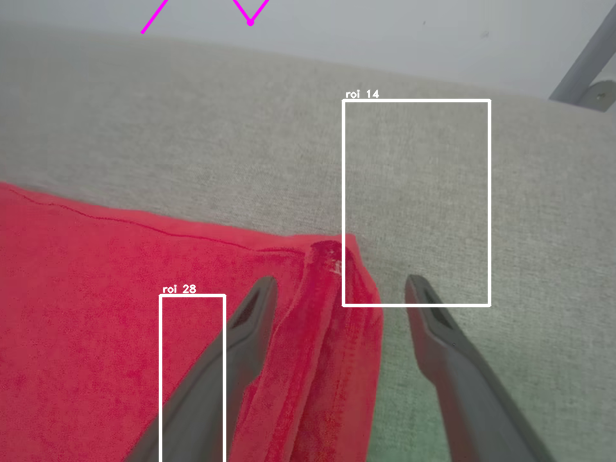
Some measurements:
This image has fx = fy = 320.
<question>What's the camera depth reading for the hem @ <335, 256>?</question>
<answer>Approximately 14.8 centimetres</answer>
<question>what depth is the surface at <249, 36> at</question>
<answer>Approximately 41.0 centimetres</answer>
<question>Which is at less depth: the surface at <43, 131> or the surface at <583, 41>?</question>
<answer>The surface at <43, 131></answer>
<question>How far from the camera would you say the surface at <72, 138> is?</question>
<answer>Approximately 20.8 centimetres</answer>
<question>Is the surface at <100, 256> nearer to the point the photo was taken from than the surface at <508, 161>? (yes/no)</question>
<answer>Yes</answer>
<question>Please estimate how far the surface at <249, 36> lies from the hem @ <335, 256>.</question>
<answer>Approximately 38.2 centimetres</answer>
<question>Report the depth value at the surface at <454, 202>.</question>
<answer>Approximately 17.3 centimetres</answer>
